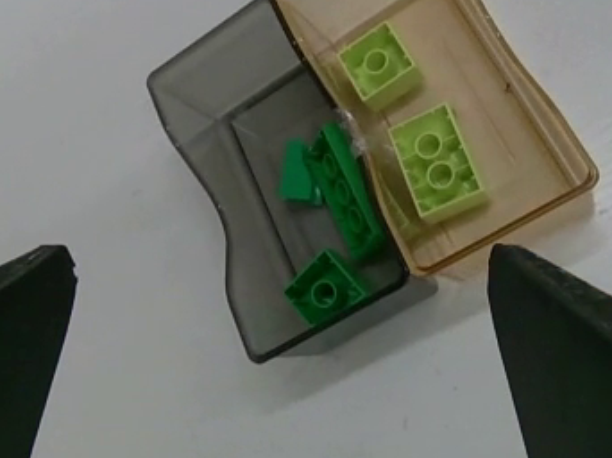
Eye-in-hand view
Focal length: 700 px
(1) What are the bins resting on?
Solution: They are resting on a plain, whitish surface.
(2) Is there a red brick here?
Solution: No, there isn't.
(3) Find the depth of the surface at (115, 389). No need to be exact.
Solution: 409 mm
(4) The point at (439, 161) is how far from the camera? No need to be exact.
Solution: 324 mm
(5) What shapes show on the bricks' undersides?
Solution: The bricks' undersides show round, hollow tubes.
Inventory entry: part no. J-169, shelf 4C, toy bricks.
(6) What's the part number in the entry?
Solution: J-169
